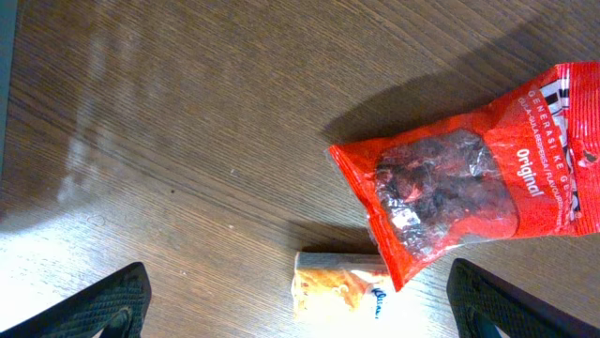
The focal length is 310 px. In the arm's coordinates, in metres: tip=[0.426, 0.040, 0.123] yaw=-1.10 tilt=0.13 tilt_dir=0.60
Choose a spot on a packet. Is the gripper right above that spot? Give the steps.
Packet: at (484, 176)
Going straight down, the gripper lands at: (302, 156)
Offset right in the image ≈ 0.110 m
Offset up in the image ≈ 0.001 m
Image right, in the arm's axes = (cos(yaw), sin(yaw)) = (cos(-1.10), sin(-1.10)) = (0.454, -0.891)
Image up, in the arm's axes = (-sin(yaw), cos(yaw)) = (0.891, 0.454)
Move = offset right × image right + offset up × image up = 0.110 × (0.454, -0.891) + 0.001 × (0.891, 0.454) = (0.051, -0.098) m
Goal = tip + move = (0.426, 0.040) + (0.051, -0.098) = (0.477, -0.058) m
Distance to move = √(0.051² + (-0.098)²) = 0.110 m
Lined up (within 0.02 m)? 0.110 ≥ 0.02, so no
